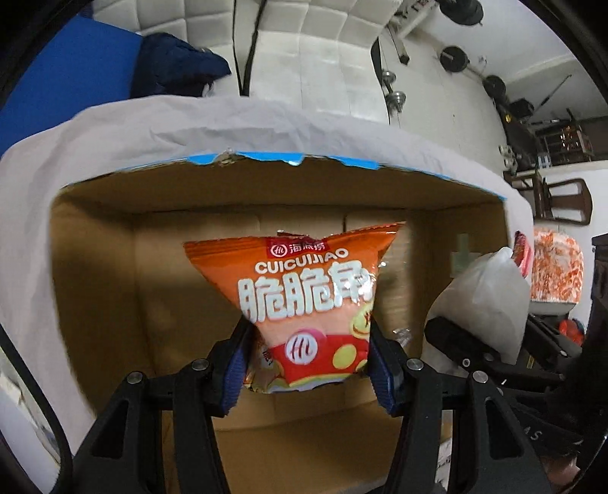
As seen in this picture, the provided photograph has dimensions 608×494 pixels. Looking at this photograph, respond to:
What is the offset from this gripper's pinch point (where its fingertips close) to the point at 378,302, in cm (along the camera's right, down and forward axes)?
(7.9, 1.2, 10.5)

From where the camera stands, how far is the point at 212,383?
0.065 metres

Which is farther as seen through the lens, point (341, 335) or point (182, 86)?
point (182, 86)

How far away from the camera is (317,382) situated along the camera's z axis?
81mm

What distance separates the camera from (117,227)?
5.27 inches

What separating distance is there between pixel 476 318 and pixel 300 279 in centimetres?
10.8

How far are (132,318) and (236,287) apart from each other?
0.458 ft

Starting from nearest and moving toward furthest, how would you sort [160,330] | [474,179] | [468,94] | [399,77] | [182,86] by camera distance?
[160,330]
[474,179]
[182,86]
[399,77]
[468,94]

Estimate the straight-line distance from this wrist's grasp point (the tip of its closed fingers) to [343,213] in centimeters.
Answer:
12.2

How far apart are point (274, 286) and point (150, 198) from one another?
4.27 inches

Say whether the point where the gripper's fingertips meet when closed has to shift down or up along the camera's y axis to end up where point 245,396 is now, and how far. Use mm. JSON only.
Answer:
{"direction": "down", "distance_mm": 104}

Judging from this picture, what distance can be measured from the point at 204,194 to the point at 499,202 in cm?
24.8

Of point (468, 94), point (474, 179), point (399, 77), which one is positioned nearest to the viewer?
point (474, 179)

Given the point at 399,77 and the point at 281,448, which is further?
the point at 399,77

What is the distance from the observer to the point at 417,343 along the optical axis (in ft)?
0.841

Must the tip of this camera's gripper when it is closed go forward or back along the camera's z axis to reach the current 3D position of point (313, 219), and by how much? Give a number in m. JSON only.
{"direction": "forward", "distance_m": 0.079}

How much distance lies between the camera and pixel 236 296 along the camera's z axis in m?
0.084

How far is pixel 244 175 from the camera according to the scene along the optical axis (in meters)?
0.108

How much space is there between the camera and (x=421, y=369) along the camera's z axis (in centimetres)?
7.0

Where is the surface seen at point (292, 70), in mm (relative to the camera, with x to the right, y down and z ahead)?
(-36, -521, 493)

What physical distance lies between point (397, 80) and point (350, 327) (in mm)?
1659

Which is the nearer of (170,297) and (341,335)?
(341,335)

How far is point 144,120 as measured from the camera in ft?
0.516

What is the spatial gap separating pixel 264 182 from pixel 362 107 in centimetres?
60.6

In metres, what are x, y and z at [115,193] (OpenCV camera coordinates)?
(-0.108, -0.037, 0.097)

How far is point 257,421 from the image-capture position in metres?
0.204

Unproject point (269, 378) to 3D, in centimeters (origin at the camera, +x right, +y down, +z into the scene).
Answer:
(-1.5, 5.0, 8.7)
